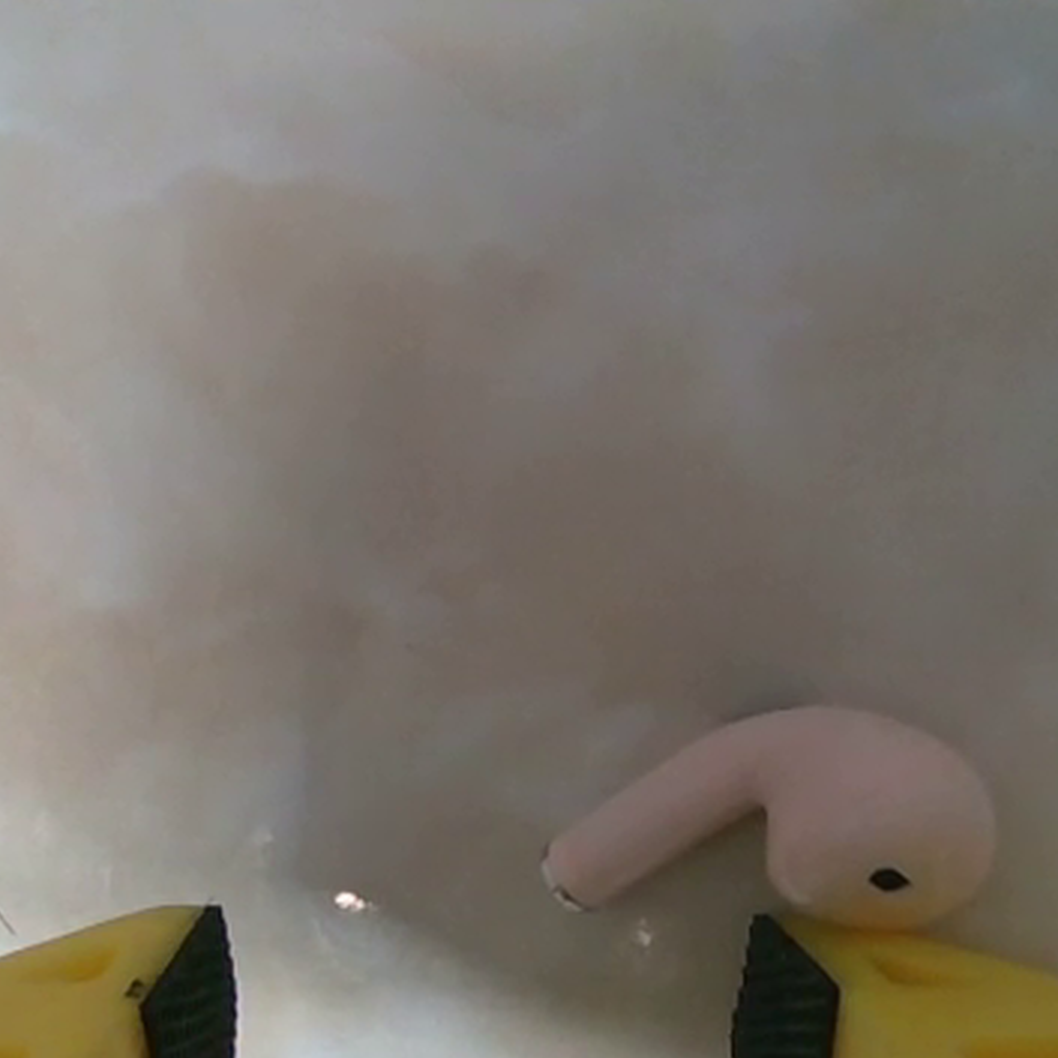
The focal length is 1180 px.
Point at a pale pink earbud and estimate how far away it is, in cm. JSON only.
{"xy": [882, 822], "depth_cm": 8.6}
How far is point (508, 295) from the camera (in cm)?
8.9
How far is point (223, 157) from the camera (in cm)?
9.5
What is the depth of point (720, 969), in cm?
9.3
